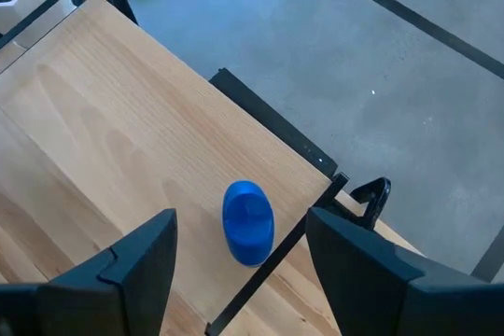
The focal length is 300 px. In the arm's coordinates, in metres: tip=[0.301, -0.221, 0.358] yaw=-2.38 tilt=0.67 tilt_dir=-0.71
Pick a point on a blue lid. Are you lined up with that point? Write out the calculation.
Blue lid: pixel (247, 217)
Going straight down, the gripper lands at: (243, 243)
Gap right in the image ≈ 0.003 m
Gap up in the image ≈ 0.019 m
Image right, in the arm's axes = (cos(yaw), sin(yaw)) = (cos(-2.38), sin(-2.38)) = (-0.724, -0.690)
Image up, in the arm's axes = (-sin(yaw), cos(yaw)) = (0.690, -0.724)
Move = gap right × image right + gap up × image up = 0.003 × (-0.724, -0.690) + 0.019 × (0.690, -0.724) = (0.011, -0.016) m
Goal = tip + move = (0.301, -0.221) + (0.011, -0.016) = (0.312, -0.237) m
Distance to move = √(0.011² + (-0.016)²) = 0.019 m
Lined up (within 0.02 m)? 0.019 < 0.02, so yes
